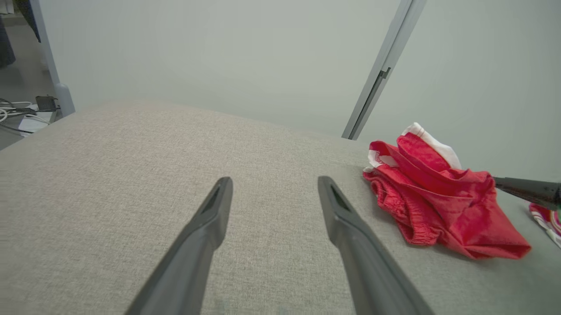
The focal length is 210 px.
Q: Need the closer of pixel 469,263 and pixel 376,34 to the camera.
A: Pixel 469,263.
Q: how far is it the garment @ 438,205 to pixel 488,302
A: 11cm.
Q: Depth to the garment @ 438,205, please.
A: 23cm.
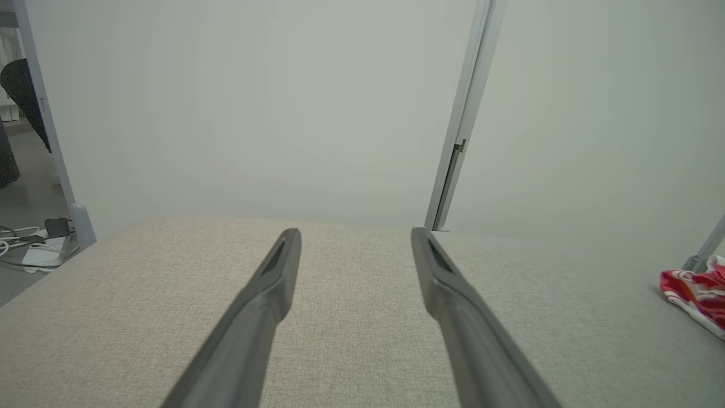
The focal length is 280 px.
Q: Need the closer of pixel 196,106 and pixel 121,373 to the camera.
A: Pixel 121,373.
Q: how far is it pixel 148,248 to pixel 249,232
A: 13cm.
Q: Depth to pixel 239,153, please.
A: 69cm.
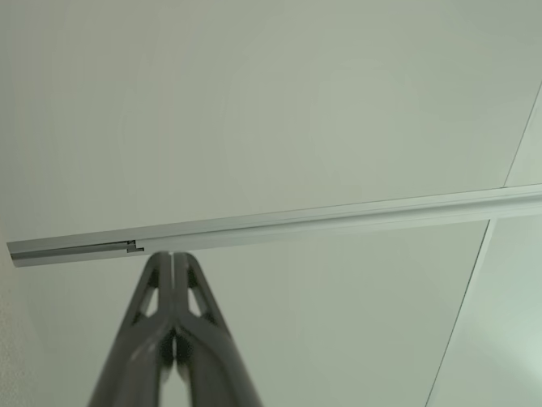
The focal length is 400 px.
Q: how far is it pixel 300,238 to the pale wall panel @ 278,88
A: 32cm.
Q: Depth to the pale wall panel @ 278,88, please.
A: 69cm.
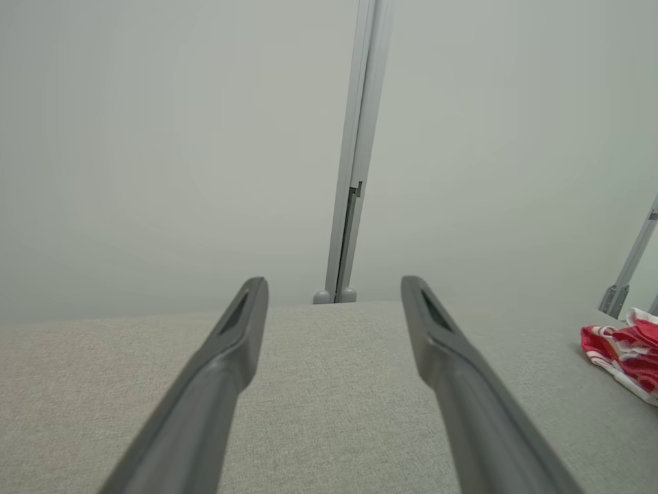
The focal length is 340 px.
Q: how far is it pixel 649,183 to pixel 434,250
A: 72cm.
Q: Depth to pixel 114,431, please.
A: 26cm.
